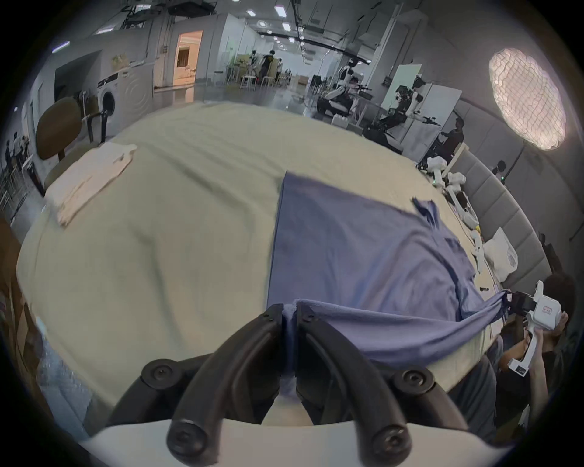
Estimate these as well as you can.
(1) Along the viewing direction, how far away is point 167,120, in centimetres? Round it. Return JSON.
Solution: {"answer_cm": 47}
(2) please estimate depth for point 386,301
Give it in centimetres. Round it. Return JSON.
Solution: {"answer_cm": 23}
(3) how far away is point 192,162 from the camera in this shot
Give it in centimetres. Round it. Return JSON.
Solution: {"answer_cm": 32}
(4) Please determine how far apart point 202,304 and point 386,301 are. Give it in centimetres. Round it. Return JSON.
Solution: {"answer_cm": 26}
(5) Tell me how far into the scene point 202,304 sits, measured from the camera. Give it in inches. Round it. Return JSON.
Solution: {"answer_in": 7}
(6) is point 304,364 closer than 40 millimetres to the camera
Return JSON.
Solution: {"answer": false}
